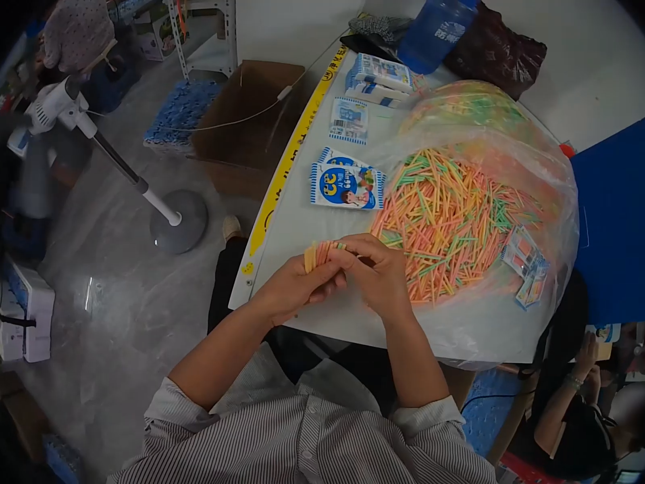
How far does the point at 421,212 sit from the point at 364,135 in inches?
6.41

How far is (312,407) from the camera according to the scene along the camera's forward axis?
0.289 metres

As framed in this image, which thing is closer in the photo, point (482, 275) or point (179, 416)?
point (179, 416)

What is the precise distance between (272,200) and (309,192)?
53mm

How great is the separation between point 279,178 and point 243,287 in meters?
0.162

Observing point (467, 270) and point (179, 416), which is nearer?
point (179, 416)

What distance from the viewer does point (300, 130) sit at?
0.375 metres

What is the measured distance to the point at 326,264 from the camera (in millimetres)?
276

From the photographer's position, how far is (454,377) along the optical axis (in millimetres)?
671

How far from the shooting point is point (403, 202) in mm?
367

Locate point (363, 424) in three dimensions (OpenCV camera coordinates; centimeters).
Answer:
(5.2, 24.2, 26.0)

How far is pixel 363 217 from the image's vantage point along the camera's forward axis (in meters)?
0.350

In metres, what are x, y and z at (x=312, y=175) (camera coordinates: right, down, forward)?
(-0.015, -0.094, 0.345)

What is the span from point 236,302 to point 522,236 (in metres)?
0.569

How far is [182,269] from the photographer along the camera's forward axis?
89.0cm

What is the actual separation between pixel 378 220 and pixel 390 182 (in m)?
0.064

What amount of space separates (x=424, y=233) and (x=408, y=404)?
260mm

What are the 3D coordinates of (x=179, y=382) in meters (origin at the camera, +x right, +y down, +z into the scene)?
(-0.176, 0.167, 0.227)

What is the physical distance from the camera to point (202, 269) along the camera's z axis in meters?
0.910

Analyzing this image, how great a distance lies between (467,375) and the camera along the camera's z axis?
66.0 centimetres
